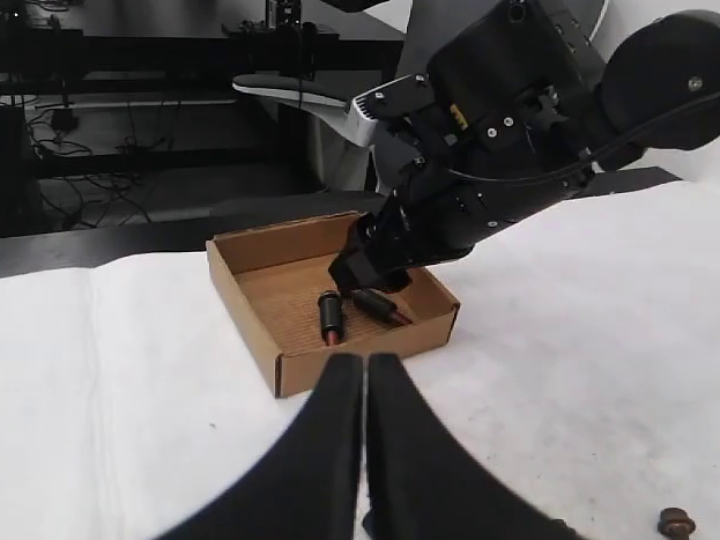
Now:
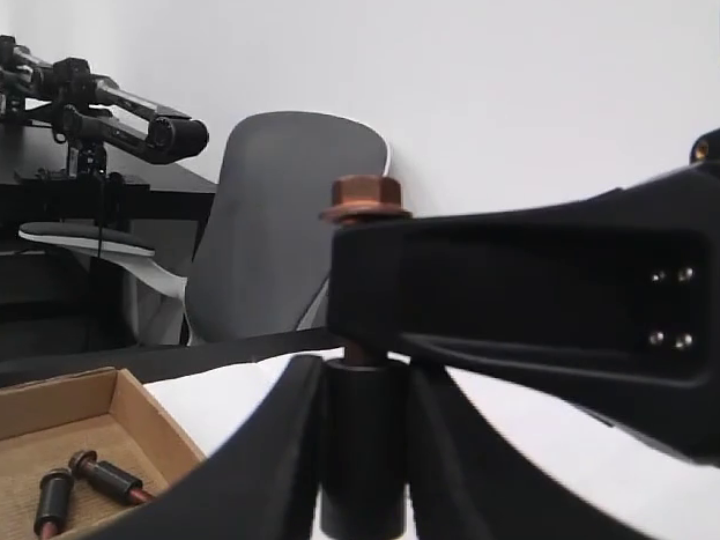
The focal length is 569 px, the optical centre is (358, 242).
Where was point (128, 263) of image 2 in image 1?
[323, 113]
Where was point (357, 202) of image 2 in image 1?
moved
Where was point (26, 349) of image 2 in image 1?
[233, 190]
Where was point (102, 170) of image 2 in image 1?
[297, 20]
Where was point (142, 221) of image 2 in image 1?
[332, 72]
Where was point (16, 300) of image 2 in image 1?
[221, 146]
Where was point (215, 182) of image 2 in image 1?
[402, 29]
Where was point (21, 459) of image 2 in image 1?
[296, 281]
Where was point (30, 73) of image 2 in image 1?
out of view
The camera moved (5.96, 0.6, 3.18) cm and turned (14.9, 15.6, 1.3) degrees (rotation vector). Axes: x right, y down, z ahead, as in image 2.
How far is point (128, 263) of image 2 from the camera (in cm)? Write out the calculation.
In image 1: (323, 113)
Lens distortion: small
With the camera's turn undone = (323, 113) rotated by (-14.9, -15.6, -1.3) degrees = (161, 264)
Shift in x = 161 - 128 = 33 px
Pixels from centre = 161 - 358 = -197 px
Depth = (focal length * move right - pixels from centre * move ahead) / shift = (569 * 5.96 - (-197) * 3.18) / 33 = (3391.24 - (-626.46)) / 33 = 4017.7 / 33 = 121.7 cm
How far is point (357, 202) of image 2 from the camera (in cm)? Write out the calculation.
In image 1: it moved, so can't triangulate
Estimated depth ~ 11.1 cm
